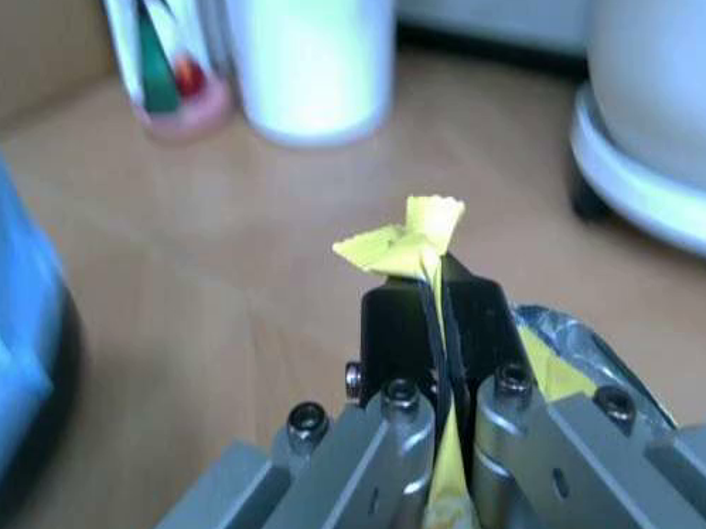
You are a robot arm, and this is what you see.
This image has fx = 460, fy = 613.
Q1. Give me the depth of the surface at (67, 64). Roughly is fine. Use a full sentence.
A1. The distance between the lens and the surface at (67, 64) is 114 cm.

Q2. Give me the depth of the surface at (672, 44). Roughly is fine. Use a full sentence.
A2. The distance between the lens and the surface at (672, 44) is 54 cm.

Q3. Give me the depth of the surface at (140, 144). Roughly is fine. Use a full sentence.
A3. The distance between the lens and the surface at (140, 144) is 98 cm.

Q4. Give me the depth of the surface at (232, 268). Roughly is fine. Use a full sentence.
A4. The distance between the lens and the surface at (232, 268) is 71 cm.

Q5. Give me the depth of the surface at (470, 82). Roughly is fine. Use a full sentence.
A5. The distance between the lens and the surface at (470, 82) is 110 cm.

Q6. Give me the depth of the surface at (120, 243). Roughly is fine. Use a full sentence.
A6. The distance between the lens and the surface at (120, 243) is 76 cm.

